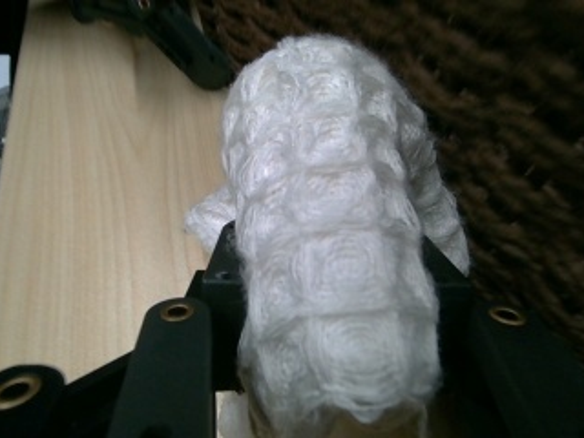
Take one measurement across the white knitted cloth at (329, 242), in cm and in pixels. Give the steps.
Real span ~ 6.9 cm
Endpoints: (266, 53), (387, 411)
Span in pixels = sqrt((387 - 266)**2 + (411 - 53)**2) = 378 px
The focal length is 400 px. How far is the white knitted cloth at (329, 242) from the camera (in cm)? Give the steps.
Depth = focal length * real span / span in pixels = 400 * 6.9 / 378 = 7.3 cm
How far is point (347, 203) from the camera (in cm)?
6.6
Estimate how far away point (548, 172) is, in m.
0.070
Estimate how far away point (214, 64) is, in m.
0.186
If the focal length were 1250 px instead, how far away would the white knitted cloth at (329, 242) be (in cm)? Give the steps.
Depth = focal length * real span / span in pixels = 1250 * 6.9 / 378 = 22.8 cm
